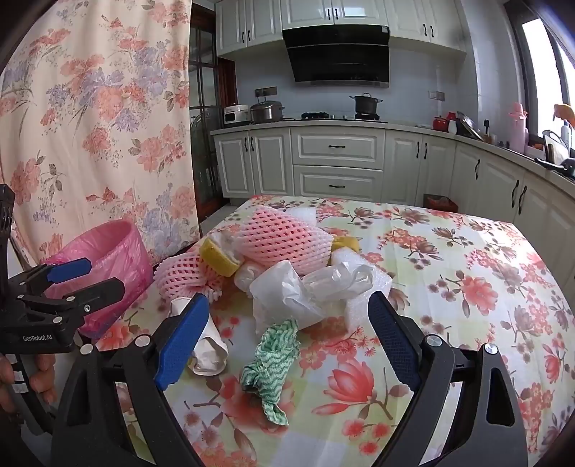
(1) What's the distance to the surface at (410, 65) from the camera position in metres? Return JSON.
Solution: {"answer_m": 1.37}
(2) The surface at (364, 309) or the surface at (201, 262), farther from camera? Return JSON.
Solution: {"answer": "surface at (201, 262)"}
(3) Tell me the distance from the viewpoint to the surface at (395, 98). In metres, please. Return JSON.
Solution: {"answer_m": 1.59}
